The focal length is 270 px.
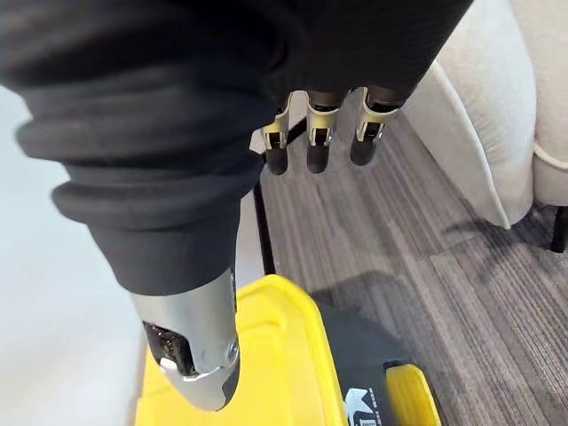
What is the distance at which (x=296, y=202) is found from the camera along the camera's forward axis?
891 mm

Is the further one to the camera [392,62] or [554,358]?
[554,358]

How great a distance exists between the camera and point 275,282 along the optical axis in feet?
0.872

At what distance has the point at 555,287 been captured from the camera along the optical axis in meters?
0.431

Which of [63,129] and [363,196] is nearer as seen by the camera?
[63,129]

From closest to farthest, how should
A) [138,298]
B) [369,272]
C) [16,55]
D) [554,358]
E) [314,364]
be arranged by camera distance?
[16,55] → [138,298] → [314,364] → [554,358] → [369,272]

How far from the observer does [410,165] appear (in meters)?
0.679

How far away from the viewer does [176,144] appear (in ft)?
0.146

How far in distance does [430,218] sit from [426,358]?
288 millimetres

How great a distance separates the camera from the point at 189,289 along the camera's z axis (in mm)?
61

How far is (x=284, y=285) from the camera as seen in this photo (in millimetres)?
259

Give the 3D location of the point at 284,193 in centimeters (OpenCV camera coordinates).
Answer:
(2.4, -10.4, 94.9)

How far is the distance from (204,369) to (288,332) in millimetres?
176

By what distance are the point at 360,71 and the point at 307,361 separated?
20.9 cm

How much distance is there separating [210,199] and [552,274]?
0.615 m

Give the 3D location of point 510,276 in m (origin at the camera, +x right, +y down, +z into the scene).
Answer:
(0.414, 0.095, 0.474)

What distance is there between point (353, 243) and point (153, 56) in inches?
27.49

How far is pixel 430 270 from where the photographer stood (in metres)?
0.556

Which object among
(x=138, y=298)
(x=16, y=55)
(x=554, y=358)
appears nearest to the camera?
(x=16, y=55)

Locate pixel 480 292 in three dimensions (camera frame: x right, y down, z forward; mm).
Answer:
(373, 128, 493)

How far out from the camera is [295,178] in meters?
0.945

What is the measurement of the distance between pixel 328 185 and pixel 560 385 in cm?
63.0

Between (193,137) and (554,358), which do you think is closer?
(193,137)
